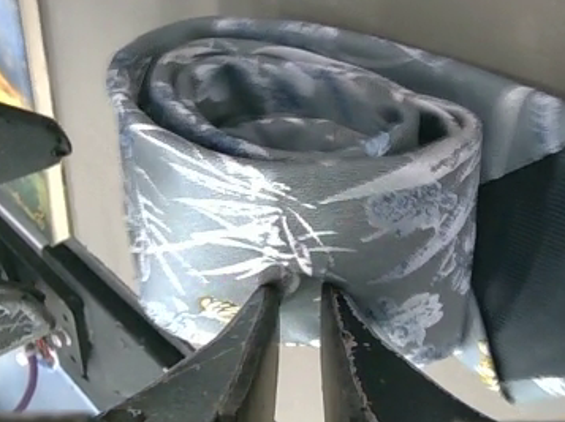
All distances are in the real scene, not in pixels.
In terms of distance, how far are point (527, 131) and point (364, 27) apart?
48 millimetres

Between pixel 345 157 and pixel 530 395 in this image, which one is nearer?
pixel 345 157

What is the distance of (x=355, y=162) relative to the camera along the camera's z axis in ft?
0.391

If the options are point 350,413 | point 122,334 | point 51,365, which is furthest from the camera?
point 51,365

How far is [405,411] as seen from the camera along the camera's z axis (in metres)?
0.075

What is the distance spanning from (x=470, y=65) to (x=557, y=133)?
0.024 meters

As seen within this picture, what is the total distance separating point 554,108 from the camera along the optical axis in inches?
4.84

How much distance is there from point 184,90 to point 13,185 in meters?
0.252

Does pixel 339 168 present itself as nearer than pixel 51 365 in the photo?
Yes

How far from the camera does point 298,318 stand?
0.142m

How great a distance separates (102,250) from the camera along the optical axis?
1.089 ft

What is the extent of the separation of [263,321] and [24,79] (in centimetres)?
21.7

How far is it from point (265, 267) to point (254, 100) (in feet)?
0.134

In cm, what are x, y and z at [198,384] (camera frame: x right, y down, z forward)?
(-1.2, 2.4, 8.7)

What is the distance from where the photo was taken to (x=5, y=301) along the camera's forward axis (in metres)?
0.133

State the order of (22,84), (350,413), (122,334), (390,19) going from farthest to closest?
(122,334) → (22,84) → (390,19) → (350,413)

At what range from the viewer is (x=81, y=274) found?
37.6cm

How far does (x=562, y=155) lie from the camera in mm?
122

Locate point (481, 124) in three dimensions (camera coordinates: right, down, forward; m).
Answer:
(0.044, -0.019, 0.135)

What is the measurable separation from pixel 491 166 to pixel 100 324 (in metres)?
0.297

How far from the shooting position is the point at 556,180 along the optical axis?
0.407 feet

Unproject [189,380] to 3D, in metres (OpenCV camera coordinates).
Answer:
(-0.013, 0.024, 0.089)

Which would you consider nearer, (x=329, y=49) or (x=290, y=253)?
(x=290, y=253)
